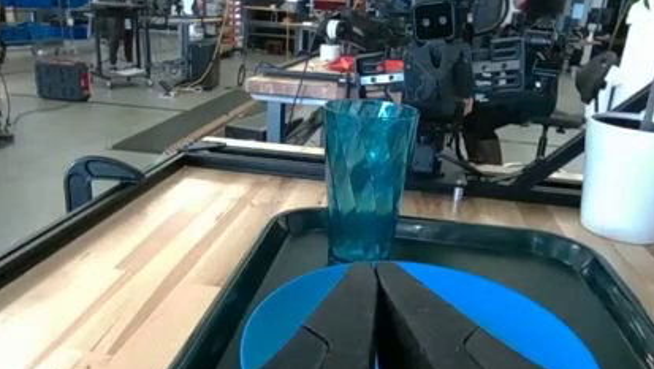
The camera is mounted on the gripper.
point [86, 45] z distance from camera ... 5560 mm.
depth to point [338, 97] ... 1736 mm.
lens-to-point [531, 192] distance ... 734 mm.
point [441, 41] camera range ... 576 mm.
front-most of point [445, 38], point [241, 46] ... Point [445, 38].
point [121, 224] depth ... 590 mm.
